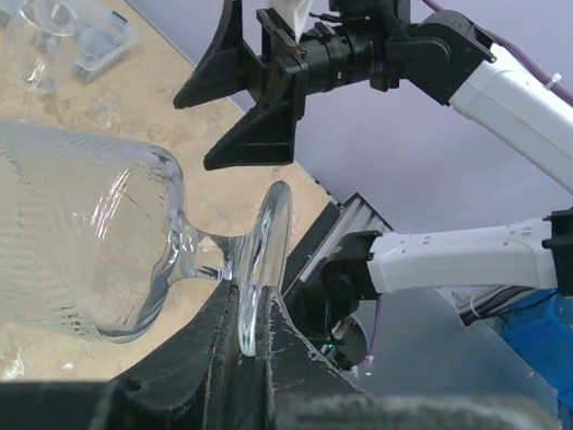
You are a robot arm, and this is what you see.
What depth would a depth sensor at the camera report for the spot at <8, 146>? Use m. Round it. about 0.14 m
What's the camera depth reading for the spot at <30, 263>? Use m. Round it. about 0.13 m
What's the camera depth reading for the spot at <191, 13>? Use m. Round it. about 0.87 m
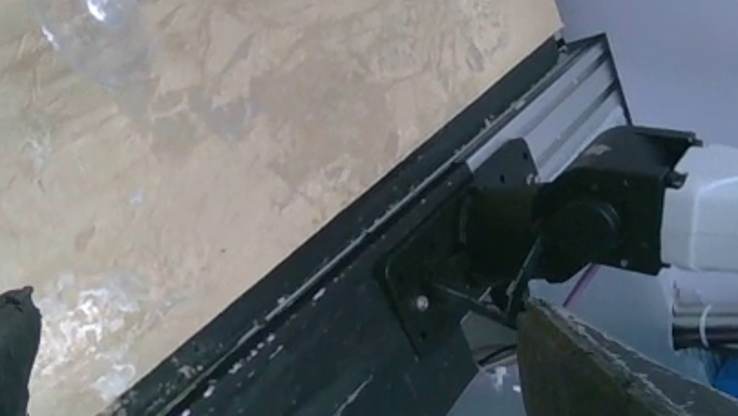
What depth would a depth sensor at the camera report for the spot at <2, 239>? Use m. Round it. about 0.31 m
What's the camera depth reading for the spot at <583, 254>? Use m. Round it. about 0.45 m
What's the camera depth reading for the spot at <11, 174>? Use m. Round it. about 0.31 m
